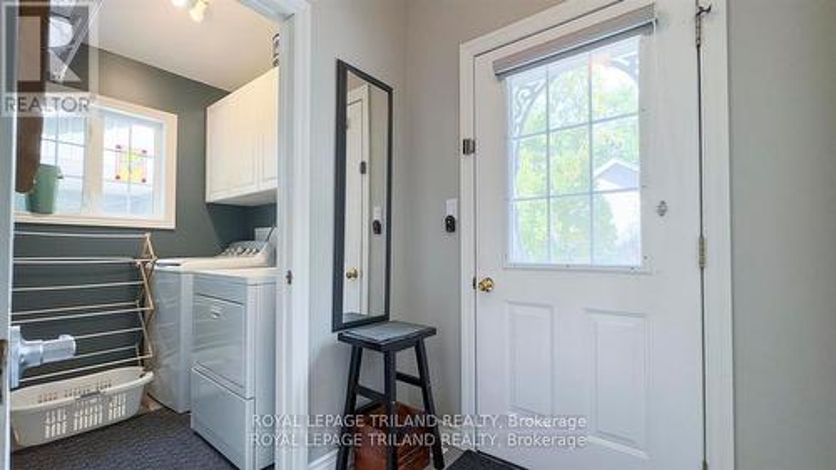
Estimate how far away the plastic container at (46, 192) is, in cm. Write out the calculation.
Edges: (49, 164), (38, 214)
True size ≈ 31.7 cm
Size in pixels = sqrt((49 - 38)^2 + (214 - 164)^2) = 51 px
Focal length ≈ 380 px
Depth = focal length * true size / size in pixels = 380 * 31.7 / 51 = 236.2 cm
